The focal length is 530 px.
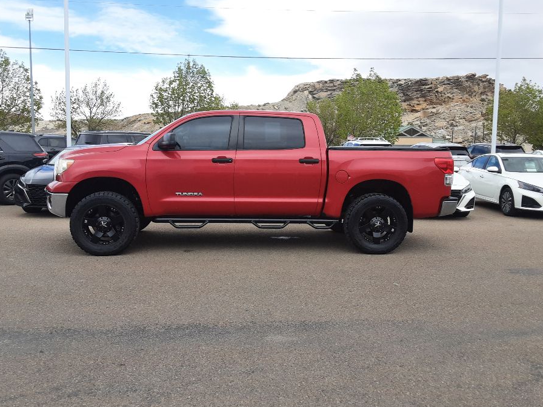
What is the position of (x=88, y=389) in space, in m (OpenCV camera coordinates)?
(-1.13, 1.15, 3.25)

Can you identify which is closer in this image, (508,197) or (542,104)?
(508,197)

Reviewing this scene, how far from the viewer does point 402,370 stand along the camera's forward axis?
142 inches

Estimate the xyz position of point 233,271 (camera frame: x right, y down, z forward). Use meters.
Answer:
(-0.46, 0.81, 6.26)

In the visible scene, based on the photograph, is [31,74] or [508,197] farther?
[31,74]

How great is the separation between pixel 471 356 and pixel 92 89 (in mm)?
56278

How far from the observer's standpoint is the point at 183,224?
800cm

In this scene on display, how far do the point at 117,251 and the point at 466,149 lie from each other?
702 inches

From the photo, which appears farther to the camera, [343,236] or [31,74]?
[31,74]

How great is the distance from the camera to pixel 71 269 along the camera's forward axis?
6293mm

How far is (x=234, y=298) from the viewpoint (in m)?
5.18

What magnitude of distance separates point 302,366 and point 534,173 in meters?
11.1

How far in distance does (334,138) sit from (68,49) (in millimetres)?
44068

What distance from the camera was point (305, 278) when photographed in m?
6.02

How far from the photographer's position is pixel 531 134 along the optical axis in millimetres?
57530

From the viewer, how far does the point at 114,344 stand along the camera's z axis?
3.97 metres

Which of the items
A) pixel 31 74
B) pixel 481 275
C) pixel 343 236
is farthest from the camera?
pixel 31 74

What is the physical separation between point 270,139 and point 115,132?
10466 millimetres

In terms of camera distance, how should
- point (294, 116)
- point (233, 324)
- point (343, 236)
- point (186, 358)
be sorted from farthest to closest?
1. point (343, 236)
2. point (294, 116)
3. point (233, 324)
4. point (186, 358)

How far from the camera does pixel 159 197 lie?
7.09m

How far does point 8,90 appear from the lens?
1689 inches

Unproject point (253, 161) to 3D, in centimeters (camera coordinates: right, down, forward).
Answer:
(-25, -57, 712)

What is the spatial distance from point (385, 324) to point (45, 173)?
8.54 metres
